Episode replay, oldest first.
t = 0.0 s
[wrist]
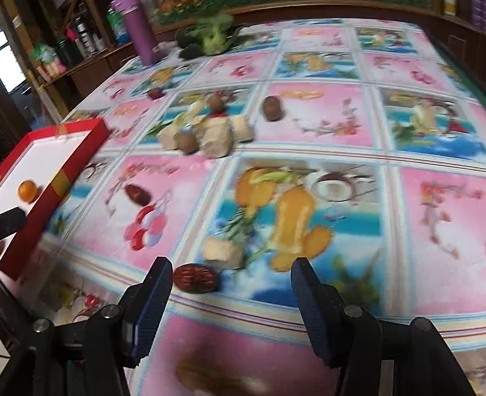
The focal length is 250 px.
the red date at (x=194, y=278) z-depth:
5.5 inches
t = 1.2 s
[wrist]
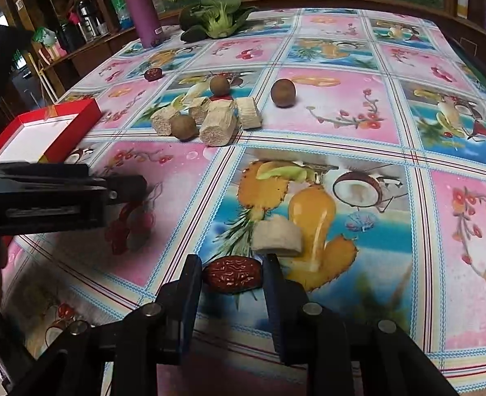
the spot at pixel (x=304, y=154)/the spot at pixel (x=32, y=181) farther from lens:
The spot at pixel (x=304, y=154)
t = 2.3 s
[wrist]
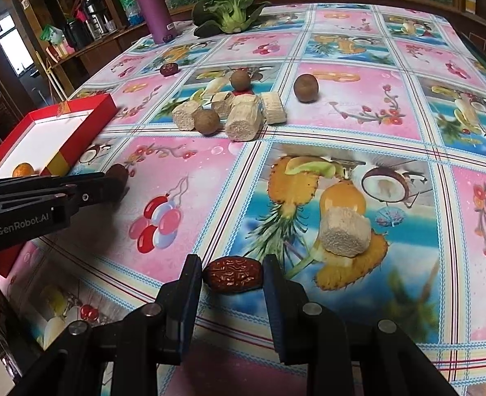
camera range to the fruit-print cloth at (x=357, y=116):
7.5 inches
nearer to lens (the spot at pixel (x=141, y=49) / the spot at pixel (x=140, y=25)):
The spot at pixel (x=141, y=49)
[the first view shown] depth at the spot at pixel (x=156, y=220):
7.9 inches
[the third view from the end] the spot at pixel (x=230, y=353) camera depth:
4.7 inches
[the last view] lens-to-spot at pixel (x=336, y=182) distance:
6.1 inches
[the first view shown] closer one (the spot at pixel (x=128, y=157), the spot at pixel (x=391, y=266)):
The spot at pixel (x=391, y=266)
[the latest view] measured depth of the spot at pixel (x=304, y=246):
5.2 inches
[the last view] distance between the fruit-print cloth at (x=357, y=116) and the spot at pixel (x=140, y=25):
60.7 inches
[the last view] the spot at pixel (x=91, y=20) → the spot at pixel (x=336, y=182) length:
79.5 inches
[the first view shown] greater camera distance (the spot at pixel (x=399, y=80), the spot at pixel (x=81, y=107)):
The spot at pixel (x=81, y=107)
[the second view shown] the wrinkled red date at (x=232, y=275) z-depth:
4.5 inches
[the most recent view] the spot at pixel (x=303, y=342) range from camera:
2.6 inches
